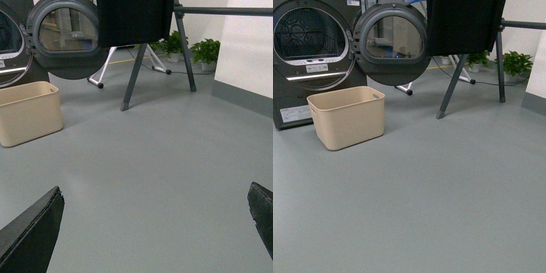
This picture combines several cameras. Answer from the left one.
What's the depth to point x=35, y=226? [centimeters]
7.5 centimeters
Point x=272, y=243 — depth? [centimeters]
8.5 centimeters
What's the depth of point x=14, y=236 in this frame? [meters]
0.068 meters
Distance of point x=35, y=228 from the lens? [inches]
3.0 inches
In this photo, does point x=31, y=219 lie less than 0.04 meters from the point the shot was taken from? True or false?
false
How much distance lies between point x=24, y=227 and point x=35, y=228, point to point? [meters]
0.004 meters
